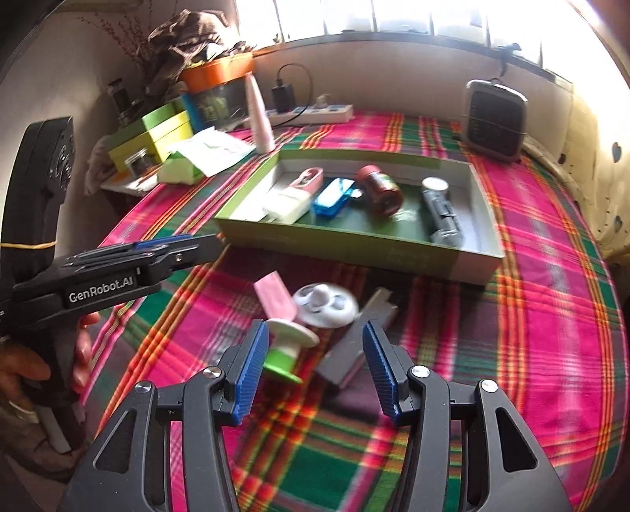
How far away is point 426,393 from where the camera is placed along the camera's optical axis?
64 mm

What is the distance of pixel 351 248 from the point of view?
0.179 meters

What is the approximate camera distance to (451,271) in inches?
6.34

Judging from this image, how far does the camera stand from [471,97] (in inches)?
10.07

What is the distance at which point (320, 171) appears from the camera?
263 mm

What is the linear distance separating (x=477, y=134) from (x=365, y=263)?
13.08 inches

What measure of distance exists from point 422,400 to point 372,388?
0.243 ft

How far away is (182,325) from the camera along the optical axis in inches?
6.96

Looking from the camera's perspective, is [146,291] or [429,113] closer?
[146,291]

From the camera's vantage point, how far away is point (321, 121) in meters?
0.452

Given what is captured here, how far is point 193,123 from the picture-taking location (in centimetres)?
56.1

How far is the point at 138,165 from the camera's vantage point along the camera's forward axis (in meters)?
0.450

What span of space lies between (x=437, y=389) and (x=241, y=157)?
415mm

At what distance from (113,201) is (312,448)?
1274 mm

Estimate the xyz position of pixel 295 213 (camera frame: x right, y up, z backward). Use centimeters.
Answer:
(-1.7, 4.8, -22.6)

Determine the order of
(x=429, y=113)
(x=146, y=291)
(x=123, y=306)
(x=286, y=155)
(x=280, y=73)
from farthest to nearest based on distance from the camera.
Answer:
1. (x=280, y=73)
2. (x=429, y=113)
3. (x=286, y=155)
4. (x=123, y=306)
5. (x=146, y=291)

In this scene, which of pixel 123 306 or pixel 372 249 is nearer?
pixel 372 249

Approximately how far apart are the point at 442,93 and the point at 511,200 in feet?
1.218

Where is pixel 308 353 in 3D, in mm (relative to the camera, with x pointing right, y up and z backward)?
(-3, -58, -151)

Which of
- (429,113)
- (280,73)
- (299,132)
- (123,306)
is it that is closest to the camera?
(123,306)

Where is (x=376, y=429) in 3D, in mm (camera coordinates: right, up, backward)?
(36, -95, -112)

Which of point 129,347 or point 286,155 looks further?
point 286,155

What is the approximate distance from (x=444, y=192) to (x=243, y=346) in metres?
0.233
